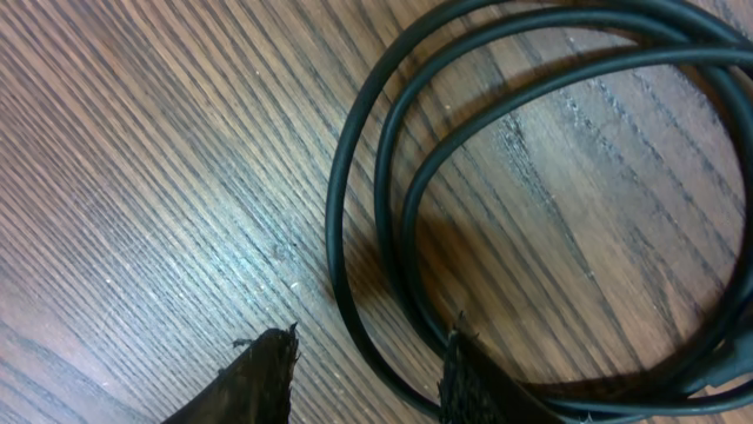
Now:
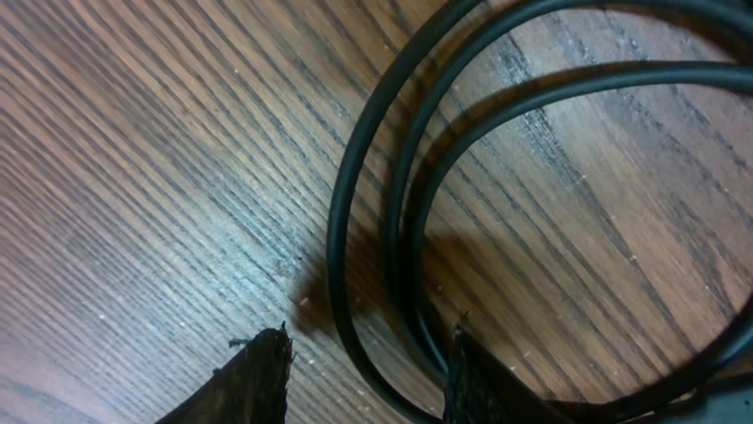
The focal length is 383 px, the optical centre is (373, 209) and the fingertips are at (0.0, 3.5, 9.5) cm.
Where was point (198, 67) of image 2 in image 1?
[224, 66]
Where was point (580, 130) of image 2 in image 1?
[552, 155]
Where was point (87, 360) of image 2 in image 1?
[90, 321]
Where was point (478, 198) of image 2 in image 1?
[458, 206]
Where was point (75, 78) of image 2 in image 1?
[115, 64]
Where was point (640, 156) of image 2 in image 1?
[603, 183]
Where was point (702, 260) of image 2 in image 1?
[652, 282]
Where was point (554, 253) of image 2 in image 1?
[522, 263]
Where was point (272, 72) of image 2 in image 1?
[288, 77]
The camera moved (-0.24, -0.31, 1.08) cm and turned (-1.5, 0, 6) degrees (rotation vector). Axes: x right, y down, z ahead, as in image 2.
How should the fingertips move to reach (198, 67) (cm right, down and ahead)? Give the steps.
Match in image 1: (224, 66)
Lens distortion: small
Corrected for the turn = (224, 66) rotated by (1.5, 0, -6) degrees = (208, 71)
Parallax in x = 208 - 198 = 10 px
Pixels from centre = 208 - 373 = -165 px
Depth = (focal length * move right - pixels from centre * move ahead) / parallax = (383 * (-0.24) - (-165) * 1.08) / 10 = (-91.92 - (-178.2)) / 10 = 86.28 / 10 = 8.6 cm
Right of the camera = (x - centre x) * depth / focal length = (198 - 373) * 8.6 / 383 = -3.9 cm
Down from the camera = (y - centre y) * depth / focal length = (67 - 209) * 8.6 / 383 = -3.2 cm
From the fingertips = (right, down, depth) - fingertips = (-3.9, -3.2, 8.6) - (0.0, 3.5, 9.5) = (-3.9, -6.7, -0.9) cm
Between the fingers? no
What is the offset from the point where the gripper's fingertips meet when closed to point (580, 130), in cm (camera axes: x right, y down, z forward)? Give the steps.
Match in image 1: (552, 155)
Lens distortion: small
Corrected for the turn = (552, 155) rotated by (1.5, 0, -6) degrees = (546, 126)
Parallax in x = 546 - 580 = -34 px
Pixels from centre = 546 - 373 = 173 px
Depth = (focal length * move right - pixels from centre * move ahead) / parallax = (383 * (-0.24) - 173 * 1.08) / (-34) = (-91.92 - 186.84) / (-34) = -278.76 / (-34) = 8.2 cm
Right of the camera = (x - centre x) * depth / focal length = (580 - 373) * 8.2 / 383 = 4.4 cm
Down from the camera = (y - centre y) * depth / focal length = (130 - 209) * 8.2 / 383 = -1.7 cm
From the fingertips = (right, down, depth) - fingertips = (4.4, -1.7, 8.2) - (0.0, 3.5, 9.5) = (4.4, -5.2, -1.3) cm
Between the fingers? no
